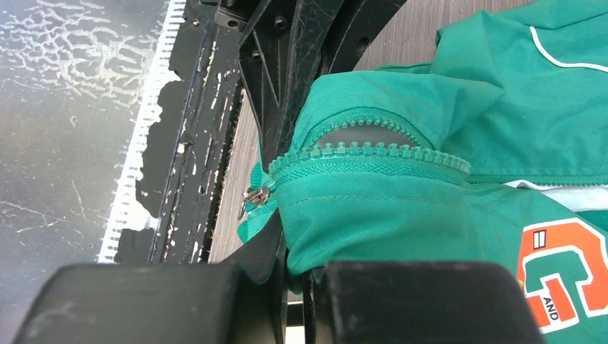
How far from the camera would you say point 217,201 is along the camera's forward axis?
0.36 metres

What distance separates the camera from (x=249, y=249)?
9.2cm

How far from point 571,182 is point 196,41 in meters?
0.44

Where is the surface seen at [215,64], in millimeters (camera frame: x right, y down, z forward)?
(-110, -145, 401)

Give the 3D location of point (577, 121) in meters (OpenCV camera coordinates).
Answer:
(0.246, -0.048, 0.272)

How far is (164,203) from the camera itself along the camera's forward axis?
368 mm

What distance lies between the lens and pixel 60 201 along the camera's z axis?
389 millimetres

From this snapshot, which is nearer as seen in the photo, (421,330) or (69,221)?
(421,330)

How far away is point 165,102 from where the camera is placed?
0.40 m

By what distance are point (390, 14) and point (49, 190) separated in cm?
45.4

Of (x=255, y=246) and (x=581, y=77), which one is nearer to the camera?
(x=255, y=246)

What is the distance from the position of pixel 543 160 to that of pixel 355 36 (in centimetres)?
23.1

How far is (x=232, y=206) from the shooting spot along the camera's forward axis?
1.164 feet

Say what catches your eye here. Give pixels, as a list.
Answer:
- slider [257, 195]
- zipper teeth [373, 151]

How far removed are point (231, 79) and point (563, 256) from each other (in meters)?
0.37

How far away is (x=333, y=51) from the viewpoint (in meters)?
0.15

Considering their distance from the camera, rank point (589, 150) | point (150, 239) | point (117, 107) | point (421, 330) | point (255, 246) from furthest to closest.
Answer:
point (117, 107) → point (150, 239) → point (589, 150) → point (255, 246) → point (421, 330)

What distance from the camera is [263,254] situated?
0.09 metres
